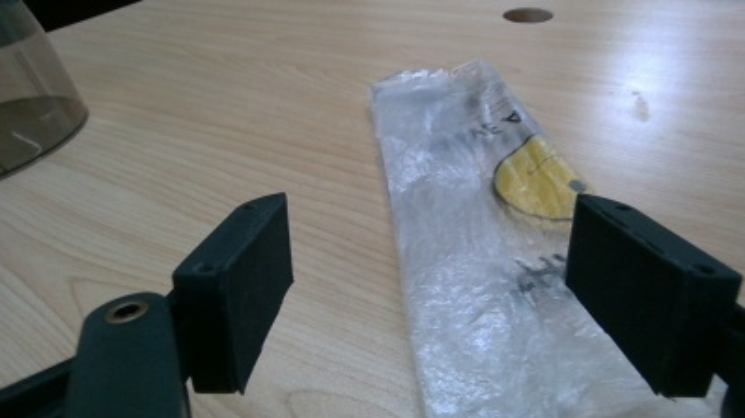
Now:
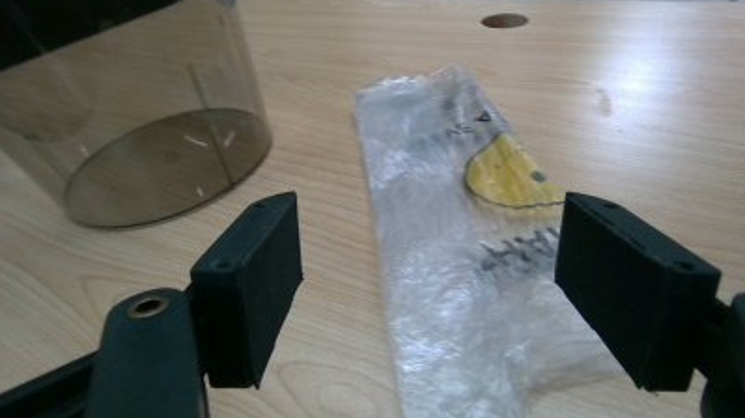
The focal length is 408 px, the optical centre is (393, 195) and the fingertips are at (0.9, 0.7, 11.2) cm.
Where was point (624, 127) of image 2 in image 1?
[666, 134]
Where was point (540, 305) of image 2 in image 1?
[590, 338]
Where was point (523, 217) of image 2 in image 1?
[562, 231]
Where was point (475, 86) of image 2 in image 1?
[501, 83]
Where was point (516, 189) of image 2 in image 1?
[553, 199]
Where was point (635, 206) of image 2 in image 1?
[684, 222]
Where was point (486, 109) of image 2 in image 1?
[515, 108]
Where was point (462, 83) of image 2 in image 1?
[487, 79]
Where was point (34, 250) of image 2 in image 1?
[21, 249]
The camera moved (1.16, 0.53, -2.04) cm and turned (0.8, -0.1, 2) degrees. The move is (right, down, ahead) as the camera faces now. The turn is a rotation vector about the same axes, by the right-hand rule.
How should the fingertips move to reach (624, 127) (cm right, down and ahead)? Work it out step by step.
Match in image 1: (666, 134)
Lens distortion: small
With the camera's turn undone = (666, 134) rotated by (-0.8, 0.1, -2) degrees = (664, 130)
Shift in x = 664 − 624 = 40 px
Pixels from centre = 664 − 393 = 271 px
Depth = (focal length × move right − pixels from centre × move ahead) / shift = (408 × 1.16 − 271 × (-2.04)) / 40 = (473.28 − (-552.84)) / 40 = 1026.12 / 40 = 25.7 cm
Right of the camera ≈ 14.7 cm
Down from the camera ≈ -4.3 cm
From the fingertips = (right, down, depth) − fingertips = (14.7, -4.3, 25.7) − (0.9, 0.7, 11.2) = (13.8, -5.0, 14.5) cm
Would the fingertips close on that exact spot? no
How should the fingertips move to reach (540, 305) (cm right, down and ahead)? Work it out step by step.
Match in image 1: (590, 338)
Lens distortion: small
With the camera's turn undone = (590, 338) rotated by (-0.8, 0.1, -2) degrees = (597, 338)
Shift in x = 597 − 540 = 57 px
Pixels from centre = 597 − 393 = 204 px
Depth = (focal length × move right − pixels from centre × move ahead) / shift = (408 × 1.16 − 204 × (-2.04)) / 57 = (473.28 − (-416.16)) / 57 = 889.44 / 57 = 15.6 cm
Right of the camera = (x − centre x) × depth / focal length = (540 − 393) × 15.6 / 408 = 5.6 cm
Down from the camera = (y − centre y) × depth / focal length = (305 − 195) × 15.6 / 408 = 4.2 cm
From the fingertips = (right, down, depth) − fingertips = (5.6, 4.2, 15.6) − (0.9, 0.7, 11.2) = (4.7, 3.5, 4.4) cm
Would the fingertips close on that exact spot? no
